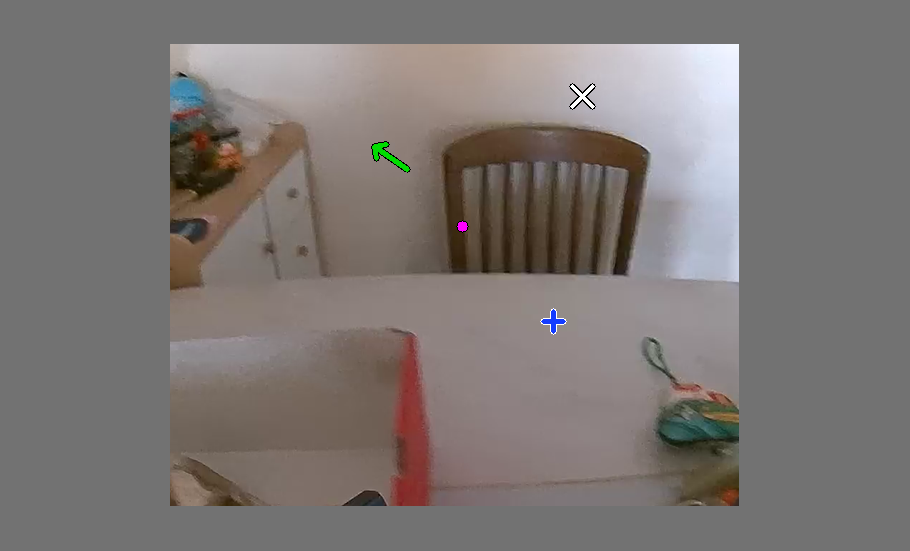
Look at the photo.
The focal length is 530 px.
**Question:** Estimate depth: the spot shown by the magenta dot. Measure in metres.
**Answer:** 1.16 m.

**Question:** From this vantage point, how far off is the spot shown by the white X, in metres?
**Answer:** 1.13 m.

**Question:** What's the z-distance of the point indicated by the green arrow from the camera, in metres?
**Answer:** 1.19 m.

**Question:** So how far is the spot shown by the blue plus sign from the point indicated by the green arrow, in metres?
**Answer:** 0.79 m.

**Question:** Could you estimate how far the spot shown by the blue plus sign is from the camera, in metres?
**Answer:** 0.53 m.

